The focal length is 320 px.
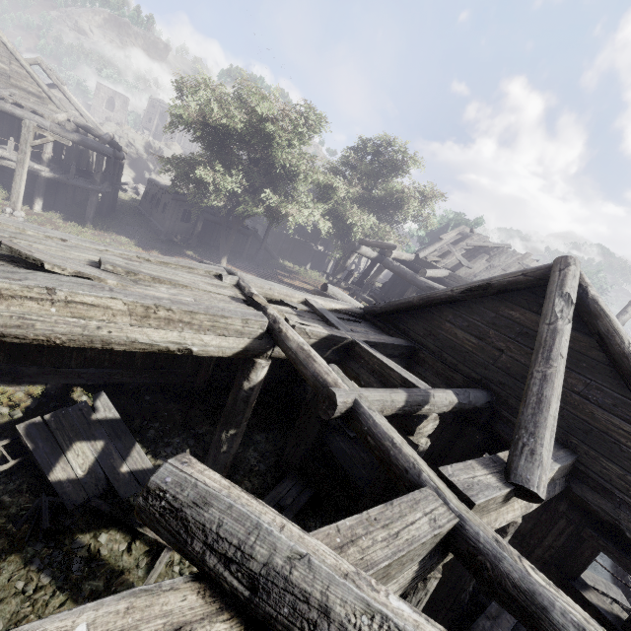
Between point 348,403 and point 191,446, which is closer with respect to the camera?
point 348,403

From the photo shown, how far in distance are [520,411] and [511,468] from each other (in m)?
0.89

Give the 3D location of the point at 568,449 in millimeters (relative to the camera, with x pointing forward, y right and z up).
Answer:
(5875, 4709, -2488)

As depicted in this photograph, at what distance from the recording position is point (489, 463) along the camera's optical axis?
415 cm

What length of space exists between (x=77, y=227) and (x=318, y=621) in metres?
22.3

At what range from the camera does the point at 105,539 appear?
556 cm

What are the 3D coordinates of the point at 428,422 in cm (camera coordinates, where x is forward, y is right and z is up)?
(560, 200, -190)

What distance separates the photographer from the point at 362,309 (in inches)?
417

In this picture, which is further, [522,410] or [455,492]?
[522,410]

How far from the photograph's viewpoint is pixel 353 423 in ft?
13.9

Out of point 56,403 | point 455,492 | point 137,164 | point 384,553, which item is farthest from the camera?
point 137,164

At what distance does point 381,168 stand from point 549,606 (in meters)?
24.1

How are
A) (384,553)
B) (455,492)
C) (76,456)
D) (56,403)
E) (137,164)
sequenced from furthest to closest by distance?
(137,164), (56,403), (76,456), (455,492), (384,553)

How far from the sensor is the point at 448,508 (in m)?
3.09

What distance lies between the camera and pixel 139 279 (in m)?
5.48

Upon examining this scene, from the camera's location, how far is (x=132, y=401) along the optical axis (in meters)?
7.76

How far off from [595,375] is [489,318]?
7.19 ft

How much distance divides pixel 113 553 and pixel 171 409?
3.14 meters

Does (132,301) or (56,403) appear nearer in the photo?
(132,301)

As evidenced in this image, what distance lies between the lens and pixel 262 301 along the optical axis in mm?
6449

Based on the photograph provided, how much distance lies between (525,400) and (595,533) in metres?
3.37

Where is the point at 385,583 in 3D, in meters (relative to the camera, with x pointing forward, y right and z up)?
(2.50, 0.56, -2.12)

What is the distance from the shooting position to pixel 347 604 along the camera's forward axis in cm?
159
